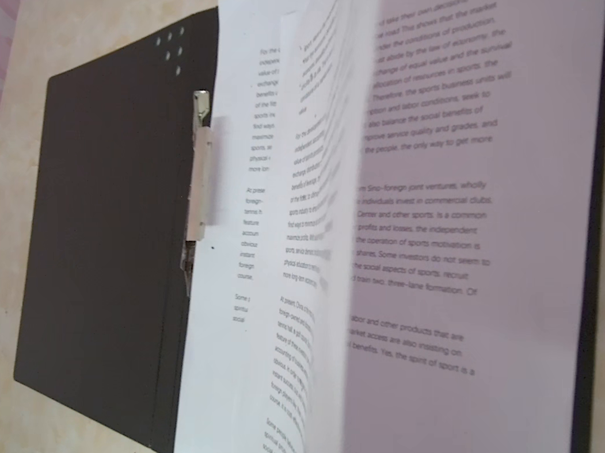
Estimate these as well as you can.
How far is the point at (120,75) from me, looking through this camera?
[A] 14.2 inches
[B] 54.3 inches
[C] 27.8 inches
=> A
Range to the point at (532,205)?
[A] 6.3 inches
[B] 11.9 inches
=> A
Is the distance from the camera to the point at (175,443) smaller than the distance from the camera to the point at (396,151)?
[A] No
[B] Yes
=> A
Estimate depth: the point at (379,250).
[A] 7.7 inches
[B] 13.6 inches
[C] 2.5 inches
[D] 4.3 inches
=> A
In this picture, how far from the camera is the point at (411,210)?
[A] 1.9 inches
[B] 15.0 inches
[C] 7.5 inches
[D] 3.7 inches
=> C
